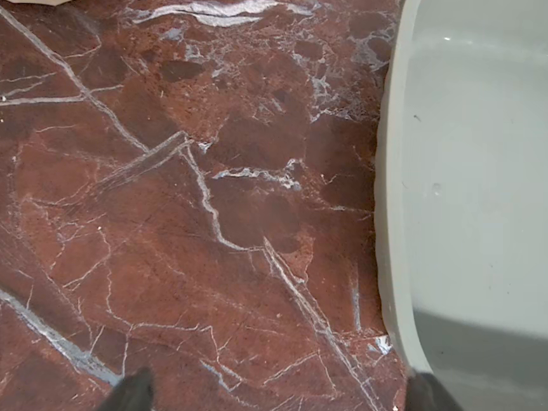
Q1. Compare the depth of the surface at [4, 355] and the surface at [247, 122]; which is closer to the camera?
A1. surface at [4, 355]

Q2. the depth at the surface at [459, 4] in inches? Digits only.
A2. 10.8

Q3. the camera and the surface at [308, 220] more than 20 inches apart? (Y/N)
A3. N

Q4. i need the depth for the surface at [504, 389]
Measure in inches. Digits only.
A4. 10.4

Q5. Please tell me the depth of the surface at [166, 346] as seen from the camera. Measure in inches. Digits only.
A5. 9.6

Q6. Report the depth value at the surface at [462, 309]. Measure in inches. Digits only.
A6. 10.8

